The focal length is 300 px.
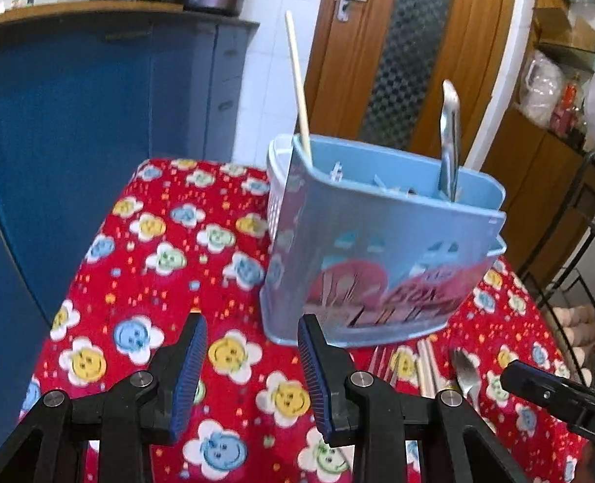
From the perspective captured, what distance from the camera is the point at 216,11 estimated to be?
870 millimetres

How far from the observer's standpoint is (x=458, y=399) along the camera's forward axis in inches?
2.72

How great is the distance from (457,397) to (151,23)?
30.63 inches

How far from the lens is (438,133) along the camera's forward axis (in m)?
1.289

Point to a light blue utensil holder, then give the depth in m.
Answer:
(379, 251), 0.170 m

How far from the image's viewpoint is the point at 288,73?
4.122ft

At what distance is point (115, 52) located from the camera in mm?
432

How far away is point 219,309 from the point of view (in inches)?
9.26

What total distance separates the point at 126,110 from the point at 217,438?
66.8 centimetres

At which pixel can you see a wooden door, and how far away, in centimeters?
[408, 27], 101.6 centimeters

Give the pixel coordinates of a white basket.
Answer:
(276, 183)

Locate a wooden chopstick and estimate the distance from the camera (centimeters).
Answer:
[298,85], 17.5 centimeters

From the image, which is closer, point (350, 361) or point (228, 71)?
point (350, 361)

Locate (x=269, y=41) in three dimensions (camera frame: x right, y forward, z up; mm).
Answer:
(-98, 1162, 919)

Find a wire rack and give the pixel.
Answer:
[594,222]

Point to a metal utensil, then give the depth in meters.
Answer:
(451, 139), 0.205 meters

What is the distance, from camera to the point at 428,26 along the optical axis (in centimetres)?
99.4

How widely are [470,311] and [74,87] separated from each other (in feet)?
2.243

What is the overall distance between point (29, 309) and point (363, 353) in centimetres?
58.9

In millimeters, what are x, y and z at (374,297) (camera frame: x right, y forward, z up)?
(52, 197, -37)

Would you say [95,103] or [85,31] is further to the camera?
[95,103]

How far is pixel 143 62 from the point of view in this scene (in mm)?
537

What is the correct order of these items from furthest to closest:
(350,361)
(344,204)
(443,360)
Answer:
(443,360), (344,204), (350,361)
